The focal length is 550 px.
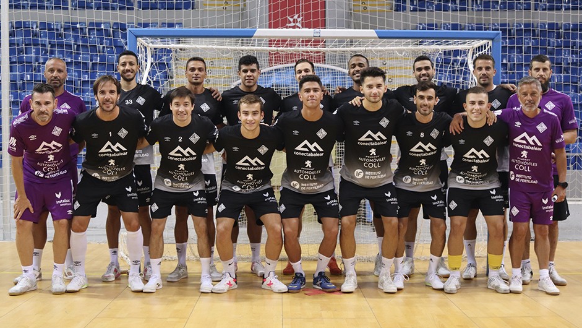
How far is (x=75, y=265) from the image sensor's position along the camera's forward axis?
481cm

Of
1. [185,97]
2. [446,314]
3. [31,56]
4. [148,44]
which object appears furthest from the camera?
[31,56]

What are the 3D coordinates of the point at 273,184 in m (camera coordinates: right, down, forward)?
(-0.25, 0.29, 7.88)

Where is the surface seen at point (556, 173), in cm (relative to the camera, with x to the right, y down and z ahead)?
(244, 9, 504)

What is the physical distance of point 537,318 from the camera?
151 inches

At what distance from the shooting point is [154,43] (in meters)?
6.93

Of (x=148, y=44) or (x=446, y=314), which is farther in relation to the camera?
(x=148, y=44)

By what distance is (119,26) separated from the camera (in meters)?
10.3

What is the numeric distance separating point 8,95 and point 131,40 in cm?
294

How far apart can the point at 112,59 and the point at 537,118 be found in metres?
7.73

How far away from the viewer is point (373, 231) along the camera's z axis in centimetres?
754

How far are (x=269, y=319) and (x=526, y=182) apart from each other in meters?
2.48

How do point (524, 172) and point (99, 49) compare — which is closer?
point (524, 172)

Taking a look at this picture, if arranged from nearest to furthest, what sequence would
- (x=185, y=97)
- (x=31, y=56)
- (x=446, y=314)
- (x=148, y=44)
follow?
1. (x=446, y=314)
2. (x=185, y=97)
3. (x=148, y=44)
4. (x=31, y=56)

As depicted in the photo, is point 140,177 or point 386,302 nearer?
point 386,302

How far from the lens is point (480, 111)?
462 cm

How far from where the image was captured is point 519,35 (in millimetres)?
10493

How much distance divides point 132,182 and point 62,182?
589 mm

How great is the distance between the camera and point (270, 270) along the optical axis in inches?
187

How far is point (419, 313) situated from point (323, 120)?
177cm

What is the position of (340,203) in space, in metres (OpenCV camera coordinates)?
(0.43, 0.34, 4.80)

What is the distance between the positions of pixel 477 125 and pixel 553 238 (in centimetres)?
133

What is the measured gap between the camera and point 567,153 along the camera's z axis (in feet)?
29.8
